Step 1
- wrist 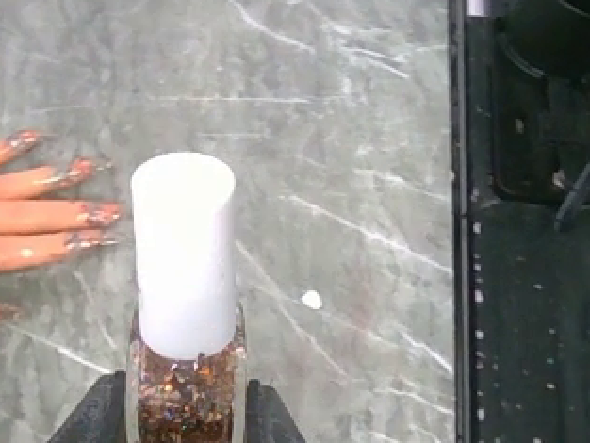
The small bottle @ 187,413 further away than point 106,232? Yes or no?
No

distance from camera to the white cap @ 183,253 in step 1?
Depth: 4.7 in.

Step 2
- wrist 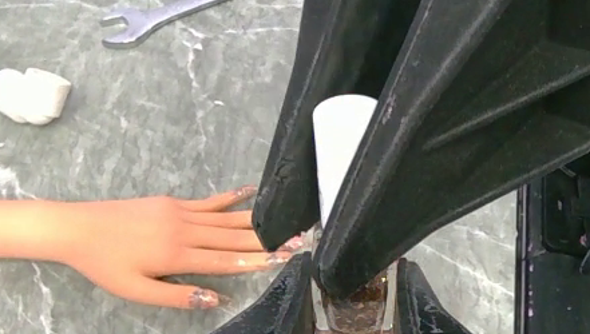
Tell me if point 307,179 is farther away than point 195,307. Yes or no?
No

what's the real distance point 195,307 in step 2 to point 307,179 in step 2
Around 12.9 in, point to point.

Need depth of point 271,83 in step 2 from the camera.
Point 271,83 in step 2 sits about 22.2 in away.

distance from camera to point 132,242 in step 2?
It's about 17.4 in away.

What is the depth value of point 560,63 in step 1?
I'd say 17.9 in.

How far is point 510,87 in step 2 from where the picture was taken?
Point 510,87 in step 2 sits about 4.8 in away.

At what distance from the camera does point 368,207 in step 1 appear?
That's 17.4 in.

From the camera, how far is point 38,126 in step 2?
About 21.5 in.

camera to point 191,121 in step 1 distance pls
17.8 in or so.

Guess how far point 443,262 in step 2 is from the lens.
Close to 17.9 in.

